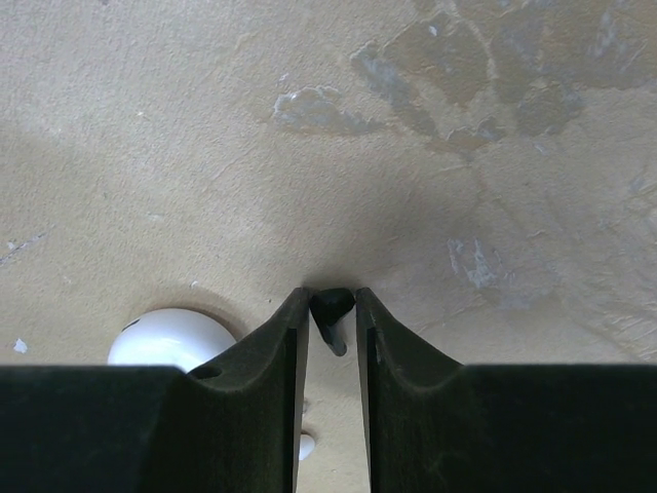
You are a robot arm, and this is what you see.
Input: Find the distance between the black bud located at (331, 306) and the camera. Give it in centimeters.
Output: 14.8 centimeters
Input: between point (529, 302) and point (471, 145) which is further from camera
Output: point (529, 302)
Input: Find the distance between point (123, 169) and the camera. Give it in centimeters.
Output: 12.8 centimeters
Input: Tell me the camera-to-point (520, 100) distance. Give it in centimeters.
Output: 12.0 centimeters
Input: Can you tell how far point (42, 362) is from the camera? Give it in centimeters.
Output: 16.7 centimeters
